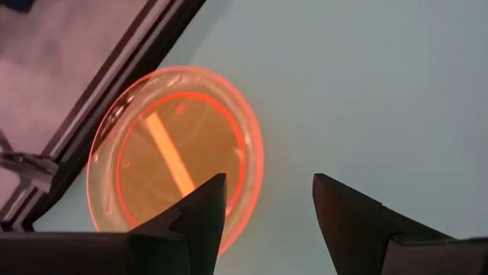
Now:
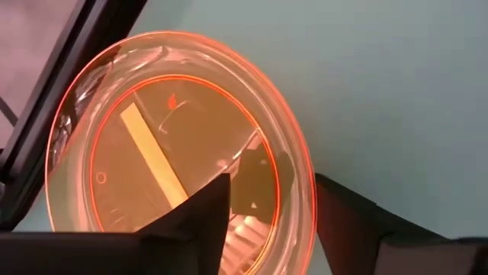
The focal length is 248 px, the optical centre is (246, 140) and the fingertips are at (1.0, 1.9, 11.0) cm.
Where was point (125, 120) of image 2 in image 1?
[149, 123]
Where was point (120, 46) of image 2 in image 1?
[150, 77]
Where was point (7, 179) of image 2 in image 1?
[59, 163]
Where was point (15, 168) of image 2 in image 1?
[66, 156]
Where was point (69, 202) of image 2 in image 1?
[101, 182]
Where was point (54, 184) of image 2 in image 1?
[92, 168]
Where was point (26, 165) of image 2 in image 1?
[74, 153]
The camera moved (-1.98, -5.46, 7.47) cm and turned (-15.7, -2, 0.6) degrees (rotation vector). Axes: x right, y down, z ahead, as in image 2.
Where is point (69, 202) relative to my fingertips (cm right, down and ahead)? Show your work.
Same point in image 1: (101, 182)
Lens distortion: small
With the camera's turn undone = (101, 182) rotated by (15.7, 2, -0.6) degrees = (114, 115)
Disparity in y = 115 - 202 = -87 px
Pixels from centre = 115 - 140 = -25 px
Depth = (focal length * move down - pixels from centre * move ahead) / disparity = (248 * (-5.46) - (-25) * 7.47) / (-87) = (-1354.08 - (-186.75)) / (-87) = -1167.33 / (-87) = 13.4 cm
Right of the camera = (x - centre x) * depth / focal length = (69 - 246) * 13.4 / 248 = -9.6 cm
Down from the camera = (y - centre y) * depth / focal length = (202 - 140) * 13.4 / 248 = 3.4 cm
From the fingertips = (right, down, depth) - fingertips = (-9.6, 3.4, 13.4) - (1.0, 1.9, 11.0) = (-10.6, 1.5, 2.4) cm
Between the fingers? no
